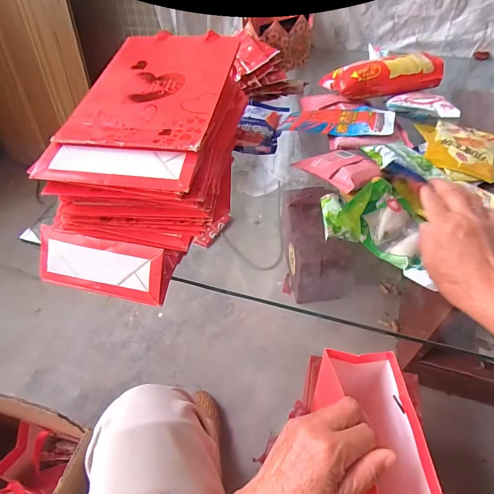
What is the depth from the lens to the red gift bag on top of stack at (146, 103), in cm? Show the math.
Edge pixels: (30, 178), (238, 38)
Actual size across the line of sight ≈ 33.3 cm
Size in pixels = √((238 - 30)² + (178 - 38)²) = 251 px
Focal length ≈ 350 px
Distance from the camera = focal length · actual size / size in pixels = 350 · 33.3 / 251 = 46.4 cm
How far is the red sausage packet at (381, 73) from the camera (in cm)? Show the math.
Edge pixels: (319, 84), (444, 62)
Actual size across the line of sight ≈ 24.4 cm
Size in pixels = √((444 - 319)² + (84 - 62)²) = 127 px
Distance from the camera = focal length · actual size / size in pixels = 350 · 24.4 / 127 = 67.2 cm
